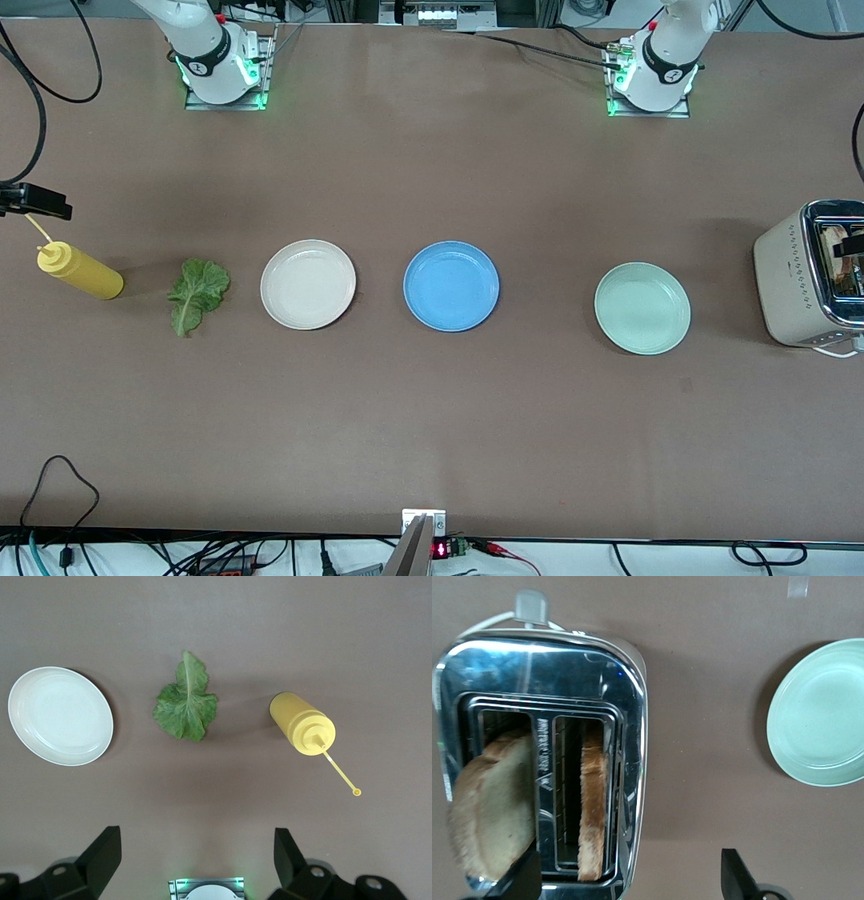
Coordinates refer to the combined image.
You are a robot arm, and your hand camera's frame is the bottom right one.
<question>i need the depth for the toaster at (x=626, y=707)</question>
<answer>21.7 cm.</answer>
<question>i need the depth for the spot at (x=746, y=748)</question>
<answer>42.6 cm.</answer>
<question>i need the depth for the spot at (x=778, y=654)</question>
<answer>38.6 cm.</answer>
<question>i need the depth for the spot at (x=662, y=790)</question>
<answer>44.3 cm.</answer>
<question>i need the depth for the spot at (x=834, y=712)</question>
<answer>40.6 cm.</answer>
